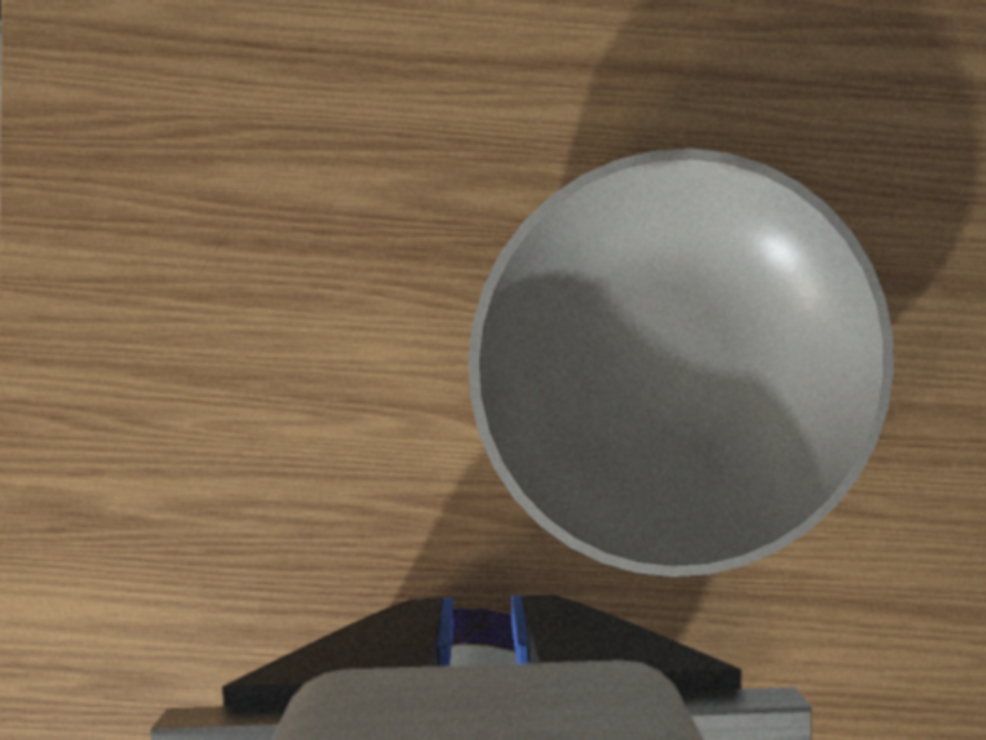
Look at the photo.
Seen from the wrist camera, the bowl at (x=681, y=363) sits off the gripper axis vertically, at 5 centimetres up.
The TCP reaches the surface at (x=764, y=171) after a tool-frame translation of 8 centimetres to the right, 11 centimetres up and 5 centimetres forward.
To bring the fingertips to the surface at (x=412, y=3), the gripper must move 2 centimetres to the left, 16 centimetres up and 8 centimetres forward.
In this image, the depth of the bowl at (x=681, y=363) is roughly 22 centimetres.
